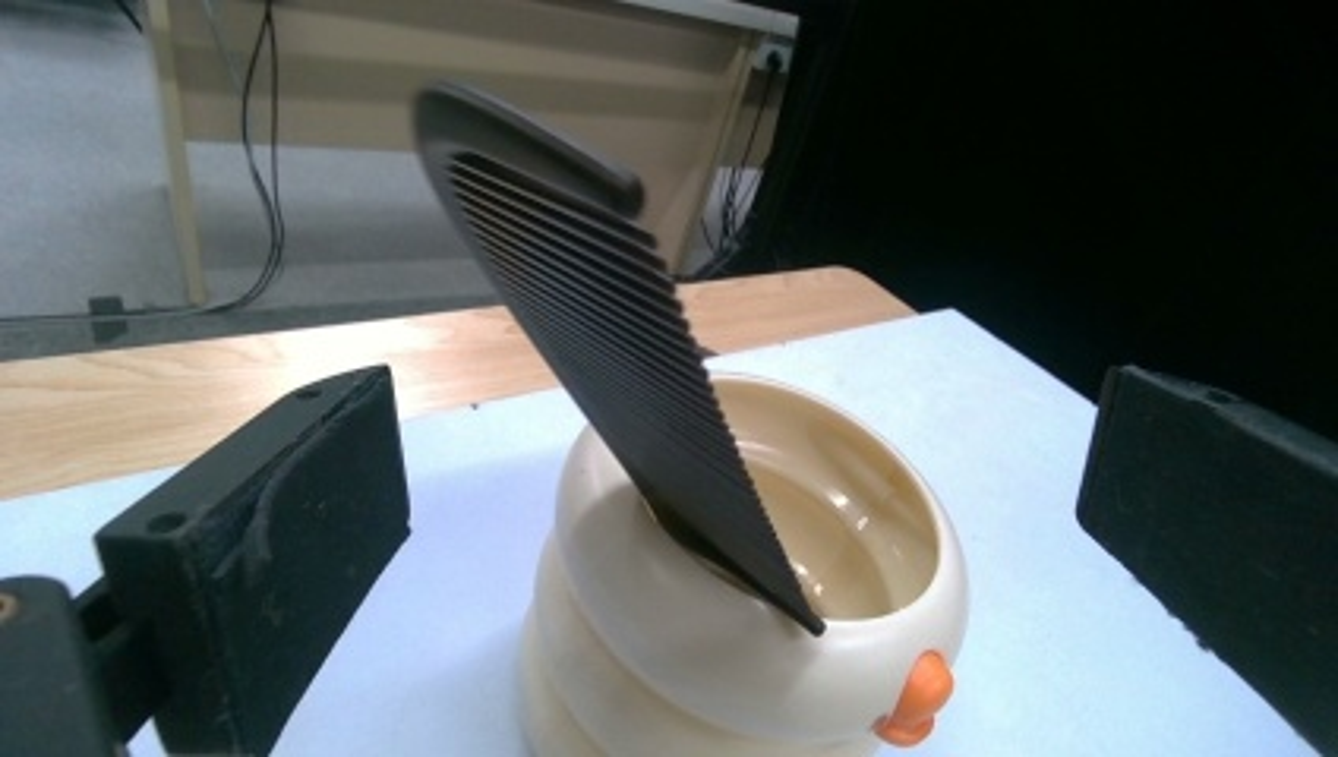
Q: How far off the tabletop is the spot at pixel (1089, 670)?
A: 0.0 inches
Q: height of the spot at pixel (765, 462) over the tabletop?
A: 3.1 inches
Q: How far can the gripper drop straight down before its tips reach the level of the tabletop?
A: 5.4 inches
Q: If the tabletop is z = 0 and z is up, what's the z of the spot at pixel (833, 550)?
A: 2.6 inches
